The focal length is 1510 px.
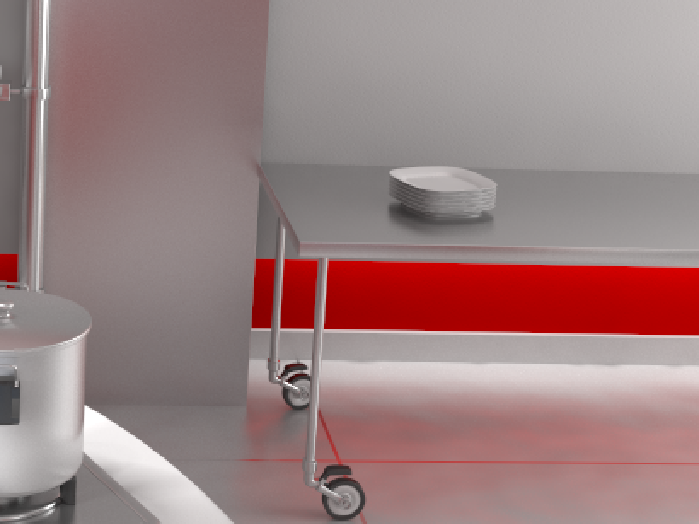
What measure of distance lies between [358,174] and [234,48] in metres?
0.46

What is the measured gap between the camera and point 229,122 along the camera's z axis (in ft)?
12.9

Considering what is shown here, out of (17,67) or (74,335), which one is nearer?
(74,335)

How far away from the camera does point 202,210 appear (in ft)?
13.1

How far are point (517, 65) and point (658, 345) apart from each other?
3.67ft

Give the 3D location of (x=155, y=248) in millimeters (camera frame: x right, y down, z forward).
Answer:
(-513, -35, 4006)

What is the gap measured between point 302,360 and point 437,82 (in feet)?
3.21

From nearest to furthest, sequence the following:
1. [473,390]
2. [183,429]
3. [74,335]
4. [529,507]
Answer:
[74,335], [529,507], [183,429], [473,390]

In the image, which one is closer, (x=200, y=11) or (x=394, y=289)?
(x=200, y=11)

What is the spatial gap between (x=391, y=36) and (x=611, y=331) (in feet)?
4.17

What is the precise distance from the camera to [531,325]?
468cm

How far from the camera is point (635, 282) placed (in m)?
4.70

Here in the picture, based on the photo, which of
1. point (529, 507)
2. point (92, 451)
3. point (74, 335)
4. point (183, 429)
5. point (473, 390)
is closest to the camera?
point (74, 335)

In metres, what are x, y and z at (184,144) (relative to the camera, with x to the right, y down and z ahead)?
(-0.43, -0.31, 3.93)

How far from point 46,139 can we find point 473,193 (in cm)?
103

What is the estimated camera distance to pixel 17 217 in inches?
157

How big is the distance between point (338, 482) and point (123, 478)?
189 centimetres

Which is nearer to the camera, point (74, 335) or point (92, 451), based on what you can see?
point (74, 335)

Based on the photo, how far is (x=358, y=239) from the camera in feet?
11.1

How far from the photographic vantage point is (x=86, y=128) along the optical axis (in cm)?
387

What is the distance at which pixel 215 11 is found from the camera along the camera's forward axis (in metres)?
3.84

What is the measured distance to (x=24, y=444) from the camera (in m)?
1.55

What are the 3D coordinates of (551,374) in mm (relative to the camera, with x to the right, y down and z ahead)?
(590, 326, 4623)
